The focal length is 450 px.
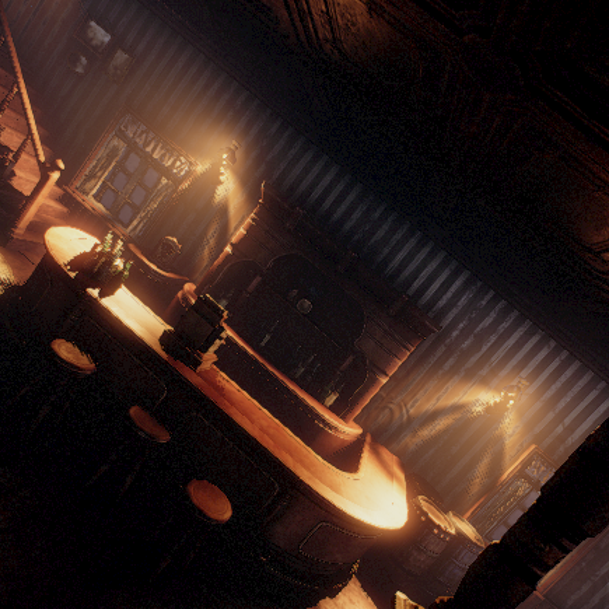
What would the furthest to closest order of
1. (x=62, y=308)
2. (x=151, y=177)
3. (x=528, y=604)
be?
(x=151, y=177) → (x=528, y=604) → (x=62, y=308)

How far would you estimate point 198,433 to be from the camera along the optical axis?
409cm

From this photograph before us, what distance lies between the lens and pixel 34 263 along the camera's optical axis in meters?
6.44

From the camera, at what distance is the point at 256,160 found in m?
7.06

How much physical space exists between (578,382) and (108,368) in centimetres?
599

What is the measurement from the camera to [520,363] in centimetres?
619

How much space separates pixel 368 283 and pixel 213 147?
10.6ft

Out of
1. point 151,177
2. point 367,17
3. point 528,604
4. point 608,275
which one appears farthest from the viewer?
point 151,177

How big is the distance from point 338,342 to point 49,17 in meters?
6.83

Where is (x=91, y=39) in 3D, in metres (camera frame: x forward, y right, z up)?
(7.61, -3.25, 4.02)

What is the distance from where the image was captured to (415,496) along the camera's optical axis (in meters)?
5.78

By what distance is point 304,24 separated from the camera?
13.1ft

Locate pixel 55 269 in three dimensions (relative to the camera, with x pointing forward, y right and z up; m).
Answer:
(4.60, -2.42, 0.31)

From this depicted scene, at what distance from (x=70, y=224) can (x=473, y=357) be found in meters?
6.65

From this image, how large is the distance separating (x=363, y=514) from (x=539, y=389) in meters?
3.62

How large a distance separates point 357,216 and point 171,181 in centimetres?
296

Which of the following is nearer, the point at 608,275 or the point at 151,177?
the point at 608,275

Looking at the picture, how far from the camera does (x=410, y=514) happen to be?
5204mm

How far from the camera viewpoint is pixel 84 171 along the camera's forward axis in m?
7.56

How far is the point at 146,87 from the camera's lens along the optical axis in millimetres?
7451

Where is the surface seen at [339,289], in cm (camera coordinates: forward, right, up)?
(669, 54, 20)

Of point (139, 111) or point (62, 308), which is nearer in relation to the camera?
point (62, 308)

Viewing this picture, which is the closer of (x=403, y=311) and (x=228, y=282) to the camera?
(x=403, y=311)
